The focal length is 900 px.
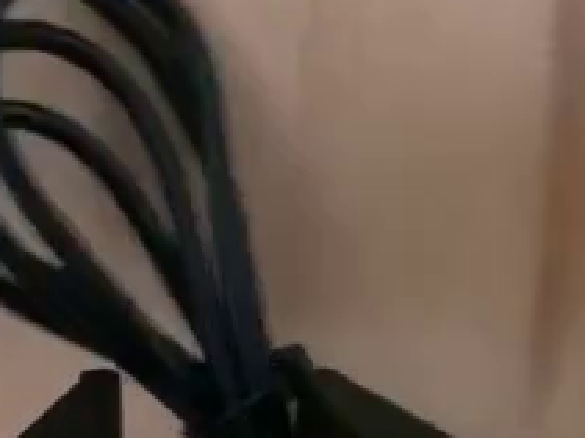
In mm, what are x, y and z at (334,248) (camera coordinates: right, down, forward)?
(5, 4, 120)

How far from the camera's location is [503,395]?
5.03 inches

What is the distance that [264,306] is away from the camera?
12.3cm

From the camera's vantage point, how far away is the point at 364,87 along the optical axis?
11.4 cm

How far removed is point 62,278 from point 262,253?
0.027 m

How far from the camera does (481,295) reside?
12.3cm

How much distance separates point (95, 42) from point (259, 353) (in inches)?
1.66

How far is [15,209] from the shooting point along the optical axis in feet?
0.377

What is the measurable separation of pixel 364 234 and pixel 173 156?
28mm

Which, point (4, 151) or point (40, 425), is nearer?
point (40, 425)

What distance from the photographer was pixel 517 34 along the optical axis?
4.42 inches

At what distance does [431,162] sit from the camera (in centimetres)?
11.7

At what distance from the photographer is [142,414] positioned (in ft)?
0.411

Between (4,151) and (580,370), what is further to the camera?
(580,370)

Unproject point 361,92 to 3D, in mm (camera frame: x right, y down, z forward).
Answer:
(8, -15, 114)

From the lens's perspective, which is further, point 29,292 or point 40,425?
point 29,292

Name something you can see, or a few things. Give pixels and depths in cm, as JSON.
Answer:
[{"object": "bound waist", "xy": [239, 425], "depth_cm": 10.7}]

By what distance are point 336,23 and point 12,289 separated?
5.2 cm
